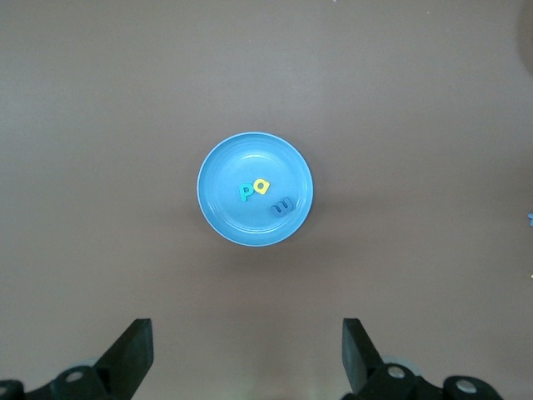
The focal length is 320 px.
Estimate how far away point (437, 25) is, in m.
0.511
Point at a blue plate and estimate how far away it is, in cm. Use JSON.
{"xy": [254, 177], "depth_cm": 56.5}
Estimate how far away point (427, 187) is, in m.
0.564
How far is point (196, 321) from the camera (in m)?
0.631
